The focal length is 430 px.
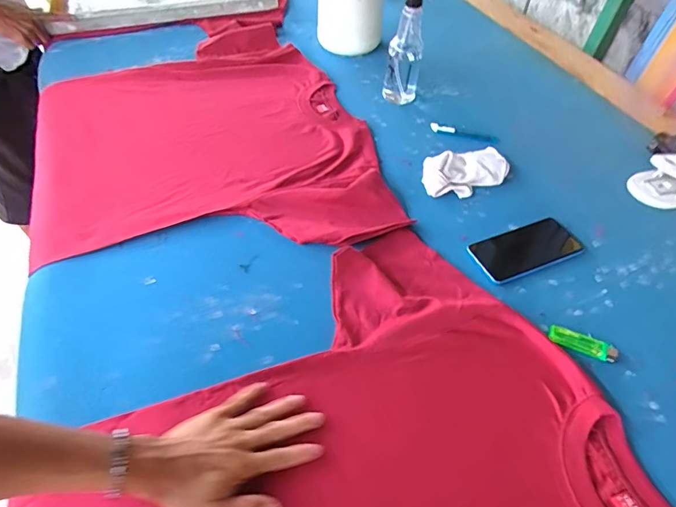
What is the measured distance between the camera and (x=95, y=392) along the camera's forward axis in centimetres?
48.7

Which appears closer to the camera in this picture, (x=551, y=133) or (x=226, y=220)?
(x=226, y=220)

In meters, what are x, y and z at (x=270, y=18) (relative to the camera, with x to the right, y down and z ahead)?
(-0.174, -0.604, 1.098)

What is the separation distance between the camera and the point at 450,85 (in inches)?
36.67

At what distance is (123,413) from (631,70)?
4.441ft

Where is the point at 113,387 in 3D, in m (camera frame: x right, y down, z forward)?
(-0.261, 0.156, 0.491)

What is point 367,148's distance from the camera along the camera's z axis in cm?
79.7

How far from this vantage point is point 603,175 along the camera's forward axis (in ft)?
2.607

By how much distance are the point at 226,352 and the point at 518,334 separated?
0.372 metres

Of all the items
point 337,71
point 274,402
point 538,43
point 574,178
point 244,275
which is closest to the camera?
point 274,402

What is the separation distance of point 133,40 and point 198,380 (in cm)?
92.9

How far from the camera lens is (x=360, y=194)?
27.14 inches

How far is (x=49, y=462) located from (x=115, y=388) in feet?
0.449

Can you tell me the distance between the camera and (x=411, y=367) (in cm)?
52.8

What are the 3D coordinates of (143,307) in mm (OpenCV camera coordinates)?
(-260, 72, 566)

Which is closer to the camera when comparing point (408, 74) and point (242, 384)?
point (242, 384)

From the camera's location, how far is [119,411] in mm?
472

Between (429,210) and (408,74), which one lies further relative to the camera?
(408,74)

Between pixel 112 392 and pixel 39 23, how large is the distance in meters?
0.932

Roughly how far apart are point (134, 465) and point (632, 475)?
0.503 m

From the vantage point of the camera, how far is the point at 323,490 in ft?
1.423

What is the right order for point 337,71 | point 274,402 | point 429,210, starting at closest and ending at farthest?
1. point 274,402
2. point 429,210
3. point 337,71

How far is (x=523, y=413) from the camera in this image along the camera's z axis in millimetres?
499
